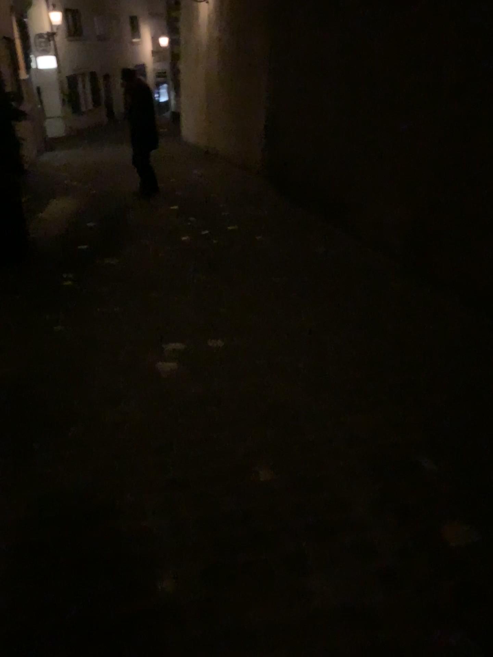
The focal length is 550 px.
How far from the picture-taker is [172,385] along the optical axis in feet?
8.62

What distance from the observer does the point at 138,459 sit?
2.09 metres

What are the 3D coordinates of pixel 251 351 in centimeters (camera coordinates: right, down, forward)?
(3, 16, 294)

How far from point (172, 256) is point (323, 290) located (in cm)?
142

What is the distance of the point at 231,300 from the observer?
3652 millimetres

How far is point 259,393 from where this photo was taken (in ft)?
8.38

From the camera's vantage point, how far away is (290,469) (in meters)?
2.04

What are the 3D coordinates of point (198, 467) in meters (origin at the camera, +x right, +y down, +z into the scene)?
(-0.18, 0.55, 2.05)

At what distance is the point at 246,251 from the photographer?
15.4 ft

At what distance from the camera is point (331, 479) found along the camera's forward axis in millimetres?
1978

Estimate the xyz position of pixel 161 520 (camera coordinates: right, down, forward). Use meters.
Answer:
(-0.27, 0.65, 1.78)

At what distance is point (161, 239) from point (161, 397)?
8.82 feet

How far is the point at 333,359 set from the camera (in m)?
2.82

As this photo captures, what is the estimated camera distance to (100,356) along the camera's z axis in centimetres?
292
